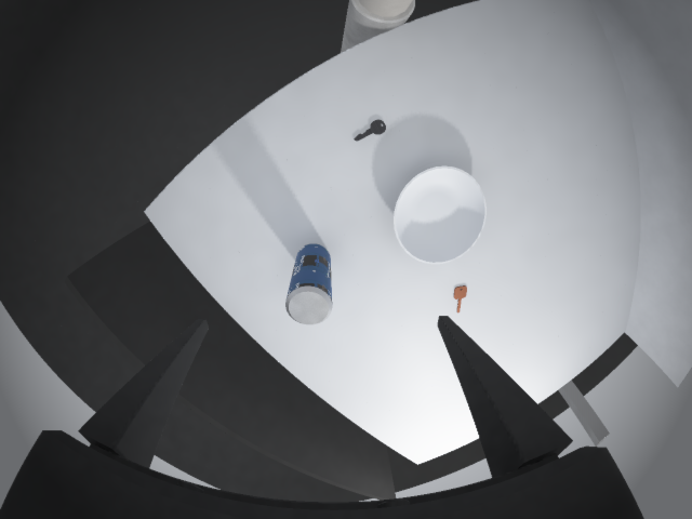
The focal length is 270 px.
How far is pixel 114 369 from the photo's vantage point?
1.736m

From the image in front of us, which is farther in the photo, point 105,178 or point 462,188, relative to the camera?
point 105,178

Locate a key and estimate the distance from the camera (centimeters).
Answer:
[373, 129], 33.6 centimeters

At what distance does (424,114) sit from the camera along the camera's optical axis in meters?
0.332

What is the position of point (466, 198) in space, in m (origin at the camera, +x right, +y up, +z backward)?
(0.184, 0.093, -0.377)

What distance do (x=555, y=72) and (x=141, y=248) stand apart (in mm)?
870

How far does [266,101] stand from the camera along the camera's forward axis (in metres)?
0.312

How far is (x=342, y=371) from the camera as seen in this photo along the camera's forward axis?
527mm

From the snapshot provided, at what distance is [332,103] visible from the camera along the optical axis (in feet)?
1.054

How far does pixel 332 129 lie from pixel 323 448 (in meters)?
0.759

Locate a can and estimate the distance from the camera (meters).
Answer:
[310, 285], 0.288 meters

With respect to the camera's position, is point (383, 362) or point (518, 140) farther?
point (383, 362)

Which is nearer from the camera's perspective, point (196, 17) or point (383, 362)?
point (383, 362)

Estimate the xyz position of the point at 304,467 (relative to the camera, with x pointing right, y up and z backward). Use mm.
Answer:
(-100, -500, -508)

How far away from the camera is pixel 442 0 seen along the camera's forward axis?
842 mm

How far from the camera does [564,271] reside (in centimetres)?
46.8

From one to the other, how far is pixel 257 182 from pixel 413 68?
27.6 cm

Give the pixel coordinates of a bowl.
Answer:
(439, 215)

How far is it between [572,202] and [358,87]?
46.3 centimetres

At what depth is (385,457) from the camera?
0.881 metres
